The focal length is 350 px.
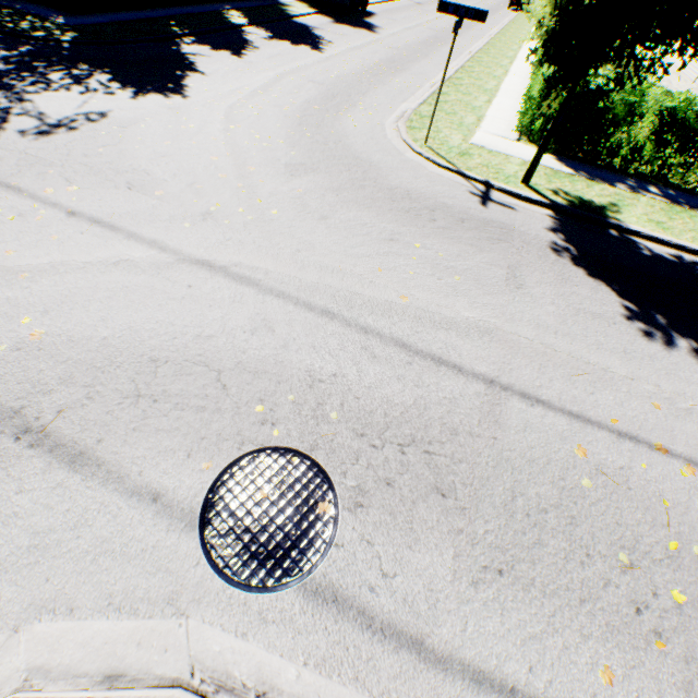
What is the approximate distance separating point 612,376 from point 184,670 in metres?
5.31

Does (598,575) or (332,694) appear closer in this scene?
(332,694)

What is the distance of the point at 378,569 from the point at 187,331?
10.4 ft

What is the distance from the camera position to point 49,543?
2615 millimetres

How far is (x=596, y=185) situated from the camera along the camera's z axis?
8398 mm

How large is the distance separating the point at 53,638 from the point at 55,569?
0.42 meters

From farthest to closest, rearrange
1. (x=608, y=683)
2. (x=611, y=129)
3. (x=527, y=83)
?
1. (x=527, y=83)
2. (x=611, y=129)
3. (x=608, y=683)

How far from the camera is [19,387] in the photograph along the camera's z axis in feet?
11.0

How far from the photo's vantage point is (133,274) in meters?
4.53

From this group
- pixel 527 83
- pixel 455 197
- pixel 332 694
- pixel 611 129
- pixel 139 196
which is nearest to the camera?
pixel 332 694

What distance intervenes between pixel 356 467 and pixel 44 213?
5.74m

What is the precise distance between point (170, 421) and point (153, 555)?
114 centimetres

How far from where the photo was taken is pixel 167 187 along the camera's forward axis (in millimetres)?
5977

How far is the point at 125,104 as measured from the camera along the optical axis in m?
7.95

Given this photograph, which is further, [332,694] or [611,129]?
[611,129]

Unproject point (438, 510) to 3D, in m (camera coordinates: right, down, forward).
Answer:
(0.82, 1.47, 3.18)

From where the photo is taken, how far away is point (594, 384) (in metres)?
4.40

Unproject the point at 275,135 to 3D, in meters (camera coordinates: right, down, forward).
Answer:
(-1.67, -4.85, 7.94)

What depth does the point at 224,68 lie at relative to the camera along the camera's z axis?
35.1ft

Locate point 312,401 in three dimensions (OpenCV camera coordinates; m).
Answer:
(-0.39, 0.56, 3.69)

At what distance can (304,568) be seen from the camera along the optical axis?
274cm

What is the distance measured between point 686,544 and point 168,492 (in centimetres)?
473

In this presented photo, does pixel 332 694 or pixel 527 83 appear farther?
pixel 527 83
